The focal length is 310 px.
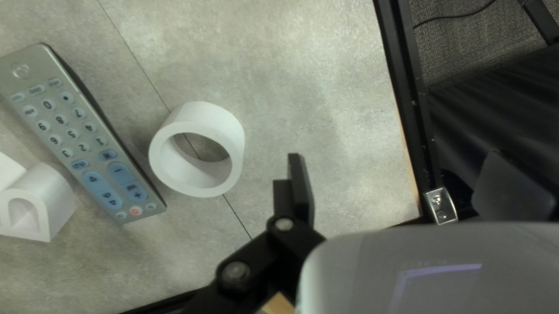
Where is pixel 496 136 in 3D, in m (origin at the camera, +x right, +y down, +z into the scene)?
(0.518, -0.048, 0.759)

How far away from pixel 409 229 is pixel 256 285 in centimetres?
4.9

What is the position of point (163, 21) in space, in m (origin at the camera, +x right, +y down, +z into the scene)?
(-0.079, -0.092, 0.215)

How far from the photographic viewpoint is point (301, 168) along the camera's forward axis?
0.445 feet

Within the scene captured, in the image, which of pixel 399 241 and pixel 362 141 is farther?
pixel 362 141

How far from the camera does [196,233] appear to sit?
30.9 cm

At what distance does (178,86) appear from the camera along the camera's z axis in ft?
0.780

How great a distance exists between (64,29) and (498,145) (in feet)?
2.727

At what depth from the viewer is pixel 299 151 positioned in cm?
26.9

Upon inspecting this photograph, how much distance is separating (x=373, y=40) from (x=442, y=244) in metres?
0.182

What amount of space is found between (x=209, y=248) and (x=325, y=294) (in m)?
0.269

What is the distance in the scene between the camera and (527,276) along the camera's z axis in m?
0.072

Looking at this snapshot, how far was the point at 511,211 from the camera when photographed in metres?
0.132

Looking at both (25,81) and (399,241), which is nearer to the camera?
(399,241)

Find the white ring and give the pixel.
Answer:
[197, 149]

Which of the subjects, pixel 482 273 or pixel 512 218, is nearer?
pixel 482 273

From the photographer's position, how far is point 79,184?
0.899 ft

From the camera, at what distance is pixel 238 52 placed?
0.746ft
